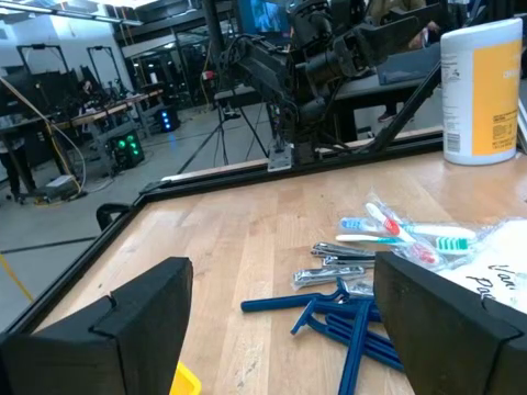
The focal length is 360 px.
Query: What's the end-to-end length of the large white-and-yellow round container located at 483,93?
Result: about 21.2 cm
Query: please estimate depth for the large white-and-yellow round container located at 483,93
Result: about 53.6 cm
